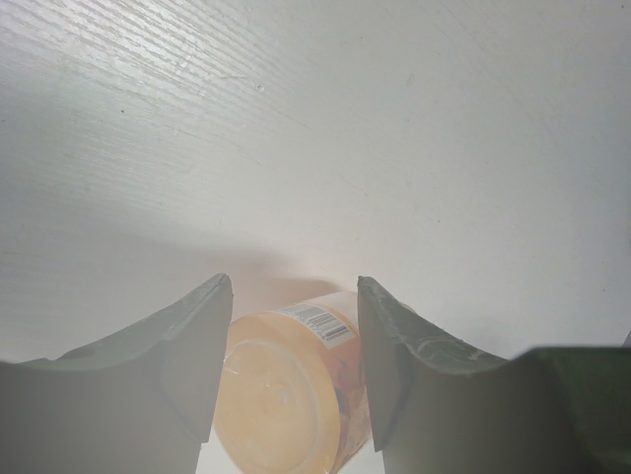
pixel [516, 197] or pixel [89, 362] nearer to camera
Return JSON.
{"result": "pixel [89, 362]"}

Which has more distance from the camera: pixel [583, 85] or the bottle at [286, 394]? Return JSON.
{"result": "pixel [583, 85]"}

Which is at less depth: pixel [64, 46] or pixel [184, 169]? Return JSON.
{"result": "pixel [64, 46]"}

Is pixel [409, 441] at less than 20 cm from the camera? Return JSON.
{"result": true}

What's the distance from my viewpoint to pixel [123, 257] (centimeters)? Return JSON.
{"result_cm": 14.8}

